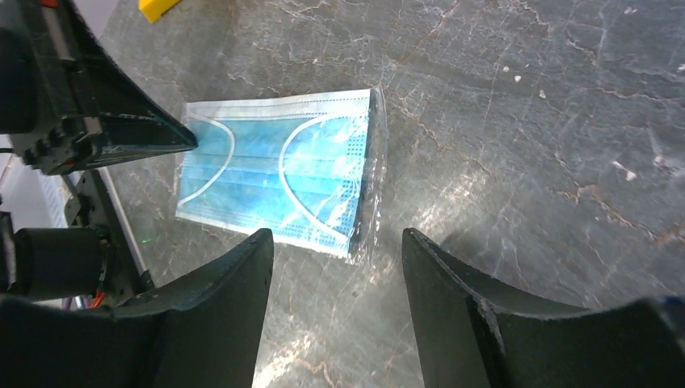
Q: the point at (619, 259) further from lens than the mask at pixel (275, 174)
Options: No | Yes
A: No
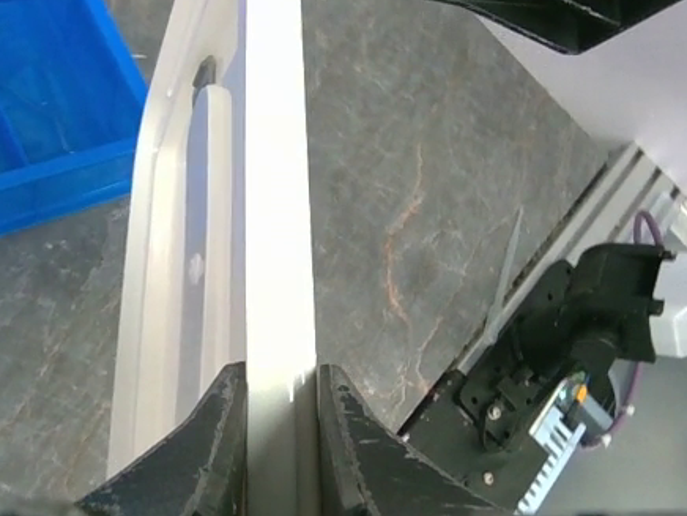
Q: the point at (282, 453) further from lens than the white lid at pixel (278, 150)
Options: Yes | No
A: No
